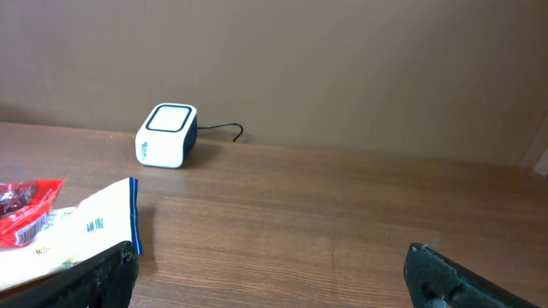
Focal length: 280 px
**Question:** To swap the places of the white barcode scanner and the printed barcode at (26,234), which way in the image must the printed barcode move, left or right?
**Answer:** Right.

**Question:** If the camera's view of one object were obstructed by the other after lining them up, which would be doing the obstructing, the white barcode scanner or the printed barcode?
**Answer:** The printed barcode.

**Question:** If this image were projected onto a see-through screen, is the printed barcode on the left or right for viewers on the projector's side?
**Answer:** Left.

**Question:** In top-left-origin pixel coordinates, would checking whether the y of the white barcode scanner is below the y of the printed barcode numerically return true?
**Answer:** Yes.

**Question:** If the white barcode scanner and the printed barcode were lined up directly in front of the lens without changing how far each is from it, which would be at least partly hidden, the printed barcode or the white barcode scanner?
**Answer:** The white barcode scanner.

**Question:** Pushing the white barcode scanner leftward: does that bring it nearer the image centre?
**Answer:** No.

